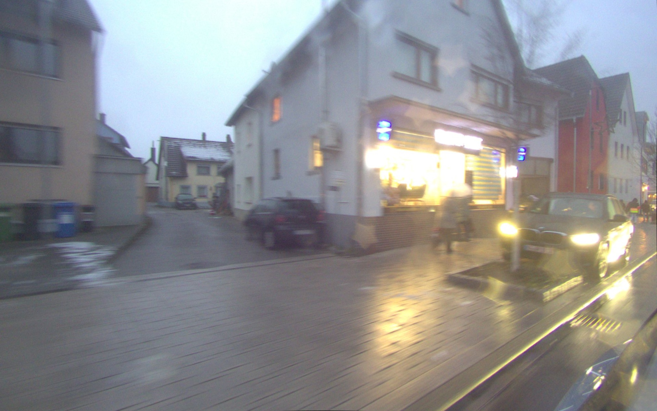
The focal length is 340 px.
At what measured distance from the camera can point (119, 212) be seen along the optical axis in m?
14.4

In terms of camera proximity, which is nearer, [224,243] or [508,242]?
[508,242]

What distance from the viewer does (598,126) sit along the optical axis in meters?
22.9

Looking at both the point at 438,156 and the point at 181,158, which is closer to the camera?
the point at 438,156

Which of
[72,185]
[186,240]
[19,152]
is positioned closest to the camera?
[186,240]

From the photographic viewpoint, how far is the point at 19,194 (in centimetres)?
1108

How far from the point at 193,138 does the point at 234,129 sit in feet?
67.5

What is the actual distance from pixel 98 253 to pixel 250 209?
4580 millimetres

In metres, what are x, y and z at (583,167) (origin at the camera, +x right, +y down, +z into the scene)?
(16.01, -2.03, 20.93)

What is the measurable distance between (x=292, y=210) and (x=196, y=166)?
31.7 m

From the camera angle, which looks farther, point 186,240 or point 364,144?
point 186,240

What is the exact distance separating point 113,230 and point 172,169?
26.3m

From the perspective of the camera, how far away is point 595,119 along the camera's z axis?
2229 cm

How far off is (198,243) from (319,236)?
378 cm

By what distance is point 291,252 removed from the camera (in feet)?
29.5

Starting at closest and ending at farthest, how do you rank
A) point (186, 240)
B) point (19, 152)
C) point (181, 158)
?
point (186, 240), point (19, 152), point (181, 158)

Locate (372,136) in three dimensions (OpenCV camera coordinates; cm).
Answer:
(126, -162, 886)

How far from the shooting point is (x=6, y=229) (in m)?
9.41

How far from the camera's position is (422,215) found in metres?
10.2

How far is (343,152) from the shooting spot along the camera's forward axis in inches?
394

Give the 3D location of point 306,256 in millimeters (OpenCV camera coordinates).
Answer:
(-442, 1300, 8384)

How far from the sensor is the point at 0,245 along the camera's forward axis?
891cm

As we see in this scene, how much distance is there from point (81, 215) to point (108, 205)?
213 cm
